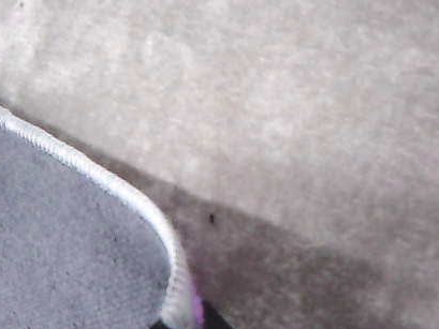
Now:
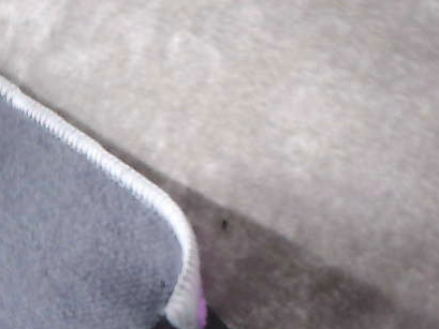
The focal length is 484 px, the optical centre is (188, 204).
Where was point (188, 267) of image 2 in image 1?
[177, 268]
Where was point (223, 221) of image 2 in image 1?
[210, 215]
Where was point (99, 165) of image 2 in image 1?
[88, 176]
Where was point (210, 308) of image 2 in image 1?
[208, 303]
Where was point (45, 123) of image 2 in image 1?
[37, 142]
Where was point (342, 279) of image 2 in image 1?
[331, 258]
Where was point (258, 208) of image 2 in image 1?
[243, 197]
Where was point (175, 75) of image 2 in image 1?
[152, 77]
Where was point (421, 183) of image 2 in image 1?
[397, 152]
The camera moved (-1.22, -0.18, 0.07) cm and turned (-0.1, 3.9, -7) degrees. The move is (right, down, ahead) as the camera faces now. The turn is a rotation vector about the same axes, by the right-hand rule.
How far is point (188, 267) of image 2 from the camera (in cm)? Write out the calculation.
Same point in image 1: (177, 268)
Lens distortion: small
Corrected for the turn = (177, 268) rotated by (0.1, -3.9, 7) degrees = (136, 264)
Parallax in x = 136 - 188 = -52 px
Pixels from centre = 136 - 188 = -52 px
Depth = (focal length * move right - pixels from centre * move ahead) / parallax = (484 * (-1.22) - (-52) * 0.07) / (-52) = (-590.48 - (-3.64)) / (-52) = -586.84 / (-52) = 11.3 cm
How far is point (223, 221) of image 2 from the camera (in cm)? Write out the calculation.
Same point in image 1: (210, 215)
Lens distortion: small
Corrected for the turn = (210, 215) rotated by (0.1, -3.9, 7) degrees = (176, 215)
Parallax in x = 176 - 223 = -47 px
Pixels from centre = 176 - 188 = -12 px
Depth = (focal length * move right - pixels from centre * move ahead) / parallax = (484 * (-1.22) - (-12) * 0.07) / (-47) = (-590.48 - (-0.84)) / (-47) = -589.64 / (-47) = 12.5 cm
